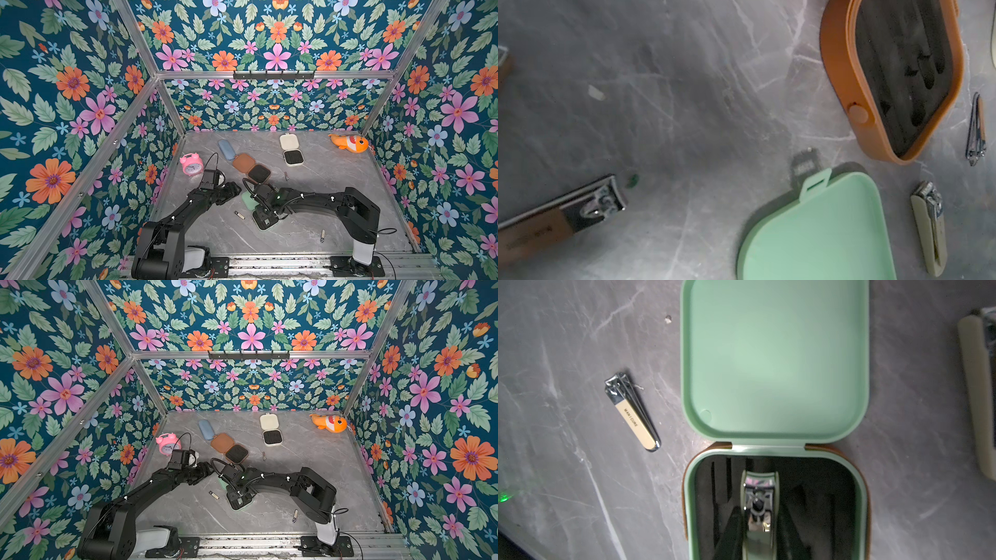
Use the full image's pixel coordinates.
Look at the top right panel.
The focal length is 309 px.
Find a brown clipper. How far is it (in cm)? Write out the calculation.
Location: (523, 235)
Edge pixels: (511, 218), (528, 256)
Span in pixels = √((528 − 511)² + (256 − 218)²) = 42 px
Real span ≈ 1.2 cm
Depth = focal length × real span ÷ span in pixels = 309 × 1.2 ÷ 42 = 8.8 cm
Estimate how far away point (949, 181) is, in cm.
27.4
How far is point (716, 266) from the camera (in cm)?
14.5
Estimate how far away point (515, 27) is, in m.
0.095
